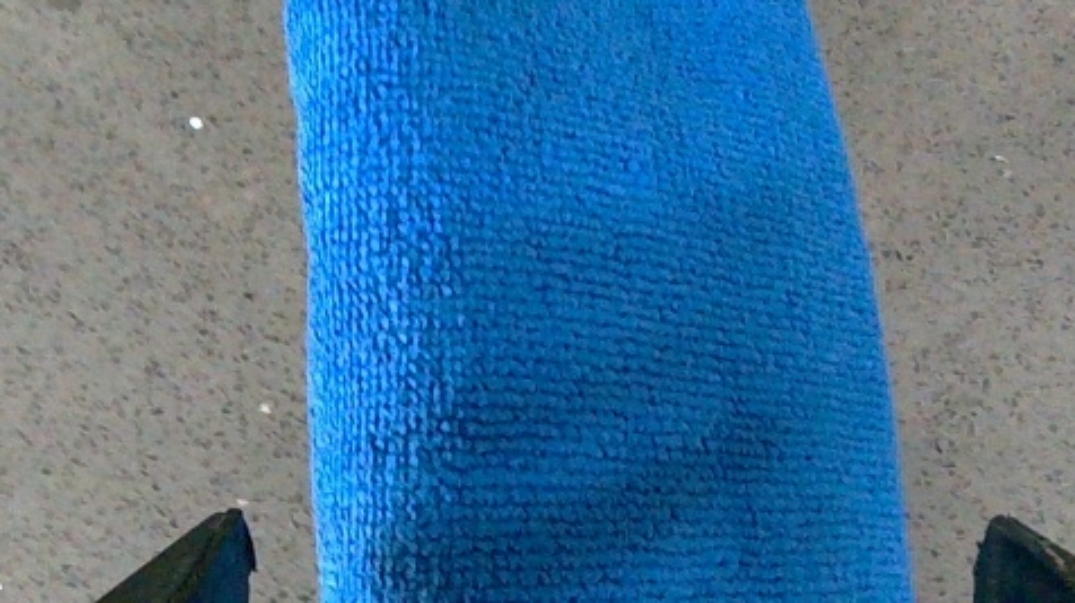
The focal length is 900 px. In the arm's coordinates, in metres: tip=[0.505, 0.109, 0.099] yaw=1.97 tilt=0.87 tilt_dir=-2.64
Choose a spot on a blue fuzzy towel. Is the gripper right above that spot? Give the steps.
Blue fuzzy towel: at (581, 394)
Going straight down, the gripper lands at: (603, 574)
Offset right in the picture ≈ -0.003 m
Offset up in the picture ≈ 0.025 m
Picture right, in the arm's axes = (cos(yaw), sin(yaw)) = (cos(1.97), sin(1.97)) = (-0.389, 0.921)
Picture up, in the arm's axes = (-sin(yaw), cos(yaw)) = (-0.921, -0.389)
Move = offset right × picture right + offset up × picture up = -0.003 × (-0.389, 0.921) + 0.025 × (-0.921, -0.389) = (-0.022, -0.012) m
Goal = tip + move = (0.505, 0.109) + (-0.022, -0.012) = (0.483, 0.097) m
Distance to move = √((-0.022)² + (-0.012)²) = 0.025 m
Lined up (within 0.02 m)? 0.025 ≥ 0.02, so no
